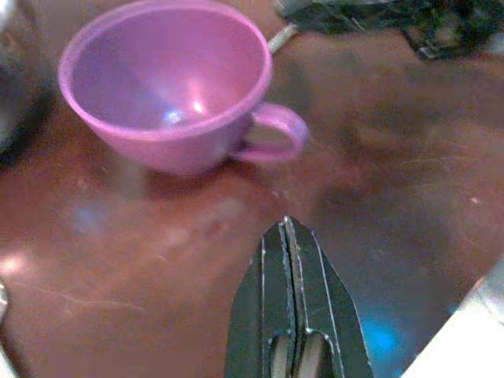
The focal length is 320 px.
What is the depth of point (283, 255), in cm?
8.7
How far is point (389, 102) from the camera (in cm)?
23.4
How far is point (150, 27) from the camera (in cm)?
18.6
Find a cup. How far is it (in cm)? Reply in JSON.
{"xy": [169, 87], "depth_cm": 20.7}
